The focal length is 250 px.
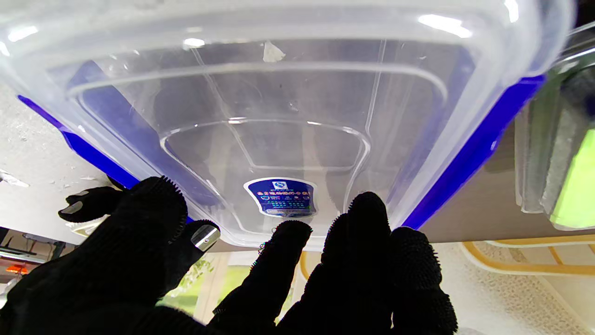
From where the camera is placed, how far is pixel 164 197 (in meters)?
0.08

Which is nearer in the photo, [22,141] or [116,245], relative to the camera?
[116,245]

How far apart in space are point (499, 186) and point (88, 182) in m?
0.49

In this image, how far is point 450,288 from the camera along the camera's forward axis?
377 millimetres

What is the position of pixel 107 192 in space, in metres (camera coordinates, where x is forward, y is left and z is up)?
(0.189, 0.137, -0.011)

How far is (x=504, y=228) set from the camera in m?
0.33

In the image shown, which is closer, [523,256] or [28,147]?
[28,147]

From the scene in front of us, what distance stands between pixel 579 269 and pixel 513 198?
0.18 meters

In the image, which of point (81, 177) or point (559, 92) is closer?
point (559, 92)

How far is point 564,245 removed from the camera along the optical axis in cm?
33.1

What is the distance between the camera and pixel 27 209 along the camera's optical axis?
19.82 inches

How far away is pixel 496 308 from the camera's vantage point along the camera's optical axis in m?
0.34

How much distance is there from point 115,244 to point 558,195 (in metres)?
0.20

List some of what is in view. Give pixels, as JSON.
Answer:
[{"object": "blue lid", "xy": [473, 149]}]

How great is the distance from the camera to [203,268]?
0.66 m

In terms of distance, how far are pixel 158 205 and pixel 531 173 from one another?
0.19 m

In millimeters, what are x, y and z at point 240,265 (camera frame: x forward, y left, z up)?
(602, 119, -208)

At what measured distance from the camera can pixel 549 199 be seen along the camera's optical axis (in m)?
0.15
